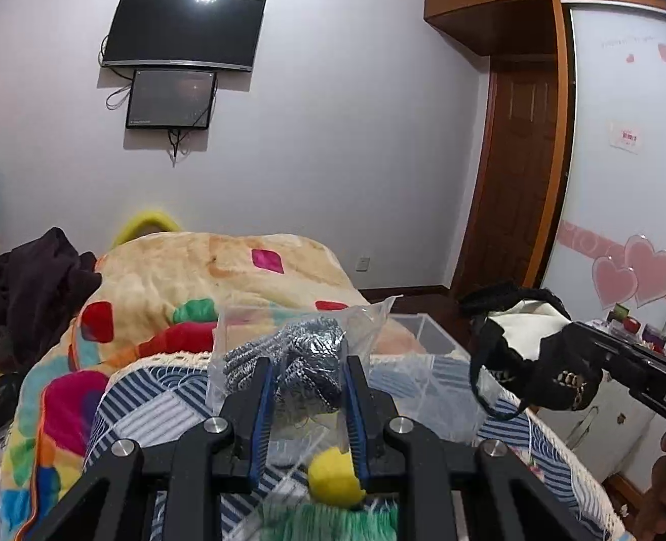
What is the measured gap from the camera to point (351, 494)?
0.575 ft

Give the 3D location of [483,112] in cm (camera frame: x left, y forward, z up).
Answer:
(-116.3, 195.2, 121.2)

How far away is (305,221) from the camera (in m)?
1.70

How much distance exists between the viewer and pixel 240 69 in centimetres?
117.4

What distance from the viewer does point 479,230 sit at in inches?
83.64

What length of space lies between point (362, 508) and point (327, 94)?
1.70 metres

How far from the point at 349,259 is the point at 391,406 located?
6.088 feet

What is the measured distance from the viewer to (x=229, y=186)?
1428 mm

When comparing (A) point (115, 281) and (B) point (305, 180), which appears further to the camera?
(B) point (305, 180)

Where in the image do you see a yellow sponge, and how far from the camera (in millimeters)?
(331, 477), 181 millimeters

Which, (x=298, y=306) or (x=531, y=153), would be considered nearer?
(x=298, y=306)

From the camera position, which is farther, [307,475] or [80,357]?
[80,357]

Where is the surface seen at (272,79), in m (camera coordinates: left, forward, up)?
(0.278, 1.315, 0.951)

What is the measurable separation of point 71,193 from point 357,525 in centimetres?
160.5

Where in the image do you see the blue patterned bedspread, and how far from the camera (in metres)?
[148,416], 0.222 metres

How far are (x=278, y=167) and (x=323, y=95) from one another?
0.47 m

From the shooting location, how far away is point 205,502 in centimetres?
4.5

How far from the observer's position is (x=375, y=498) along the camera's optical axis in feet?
0.65

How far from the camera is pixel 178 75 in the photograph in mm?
1046

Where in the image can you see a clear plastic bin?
[431, 366]
